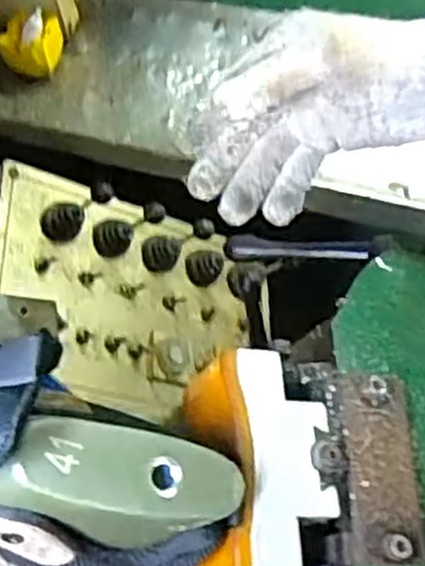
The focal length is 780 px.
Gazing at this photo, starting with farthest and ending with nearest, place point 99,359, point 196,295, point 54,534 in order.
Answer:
point 196,295 > point 99,359 > point 54,534

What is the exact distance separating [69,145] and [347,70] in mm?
552

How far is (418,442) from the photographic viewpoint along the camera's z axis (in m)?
0.400

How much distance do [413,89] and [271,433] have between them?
0.193 m

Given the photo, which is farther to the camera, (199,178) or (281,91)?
(199,178)

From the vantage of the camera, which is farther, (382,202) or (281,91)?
(382,202)

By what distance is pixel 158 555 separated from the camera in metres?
0.365

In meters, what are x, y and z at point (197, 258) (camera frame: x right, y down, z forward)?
(-0.016, -0.027, 0.833)

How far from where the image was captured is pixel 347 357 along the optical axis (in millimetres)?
408

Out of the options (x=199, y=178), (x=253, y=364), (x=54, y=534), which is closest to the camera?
(x=54, y=534)

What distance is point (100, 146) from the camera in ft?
2.915

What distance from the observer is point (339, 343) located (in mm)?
410

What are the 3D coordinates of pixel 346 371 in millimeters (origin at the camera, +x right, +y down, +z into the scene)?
(66, 43, 404)

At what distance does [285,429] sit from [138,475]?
8.4cm

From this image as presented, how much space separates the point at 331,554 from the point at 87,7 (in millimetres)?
790

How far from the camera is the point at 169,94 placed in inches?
35.08

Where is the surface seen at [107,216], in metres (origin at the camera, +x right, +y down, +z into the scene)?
(-0.107, -0.068, 0.780)

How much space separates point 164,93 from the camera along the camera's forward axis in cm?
89.0

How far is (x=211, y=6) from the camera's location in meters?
0.941

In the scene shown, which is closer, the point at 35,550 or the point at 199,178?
the point at 35,550

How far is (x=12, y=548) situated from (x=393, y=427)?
18.5cm

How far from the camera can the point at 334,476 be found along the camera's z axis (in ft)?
1.247
